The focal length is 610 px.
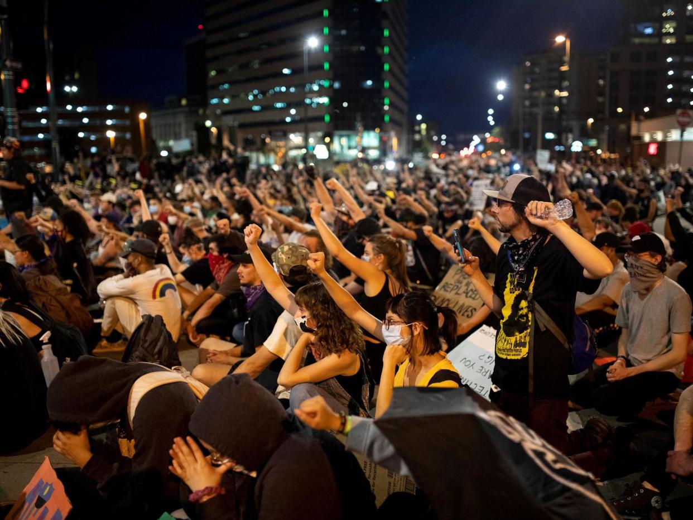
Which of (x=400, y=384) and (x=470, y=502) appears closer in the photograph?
(x=470, y=502)

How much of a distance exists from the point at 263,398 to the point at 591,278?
183 cm

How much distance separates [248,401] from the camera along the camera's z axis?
8.58 ft

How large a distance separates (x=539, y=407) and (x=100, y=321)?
6.24 meters

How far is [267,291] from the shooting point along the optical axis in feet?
17.4

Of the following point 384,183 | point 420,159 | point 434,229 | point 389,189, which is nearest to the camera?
point 434,229

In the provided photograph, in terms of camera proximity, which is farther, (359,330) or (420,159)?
(420,159)

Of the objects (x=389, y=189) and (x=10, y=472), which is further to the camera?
(x=389, y=189)

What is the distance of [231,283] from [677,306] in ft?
15.3

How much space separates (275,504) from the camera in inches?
100

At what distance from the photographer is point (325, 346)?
13.7ft

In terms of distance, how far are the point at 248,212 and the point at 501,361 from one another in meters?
8.68

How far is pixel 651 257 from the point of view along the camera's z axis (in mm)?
5055

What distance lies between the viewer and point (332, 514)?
264 cm

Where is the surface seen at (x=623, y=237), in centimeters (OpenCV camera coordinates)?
(368, -30, 809)

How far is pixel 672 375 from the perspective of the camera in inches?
207

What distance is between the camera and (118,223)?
1155cm

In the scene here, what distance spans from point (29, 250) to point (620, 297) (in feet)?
21.6

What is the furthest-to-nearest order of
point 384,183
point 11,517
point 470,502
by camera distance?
1. point 384,183
2. point 11,517
3. point 470,502

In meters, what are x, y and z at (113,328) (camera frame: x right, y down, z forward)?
(-2.80, 0.82, 7.30)

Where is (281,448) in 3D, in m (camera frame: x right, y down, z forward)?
(-0.28, 0.82, 2.64)

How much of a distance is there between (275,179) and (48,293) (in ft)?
68.8

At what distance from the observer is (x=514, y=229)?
11.3ft
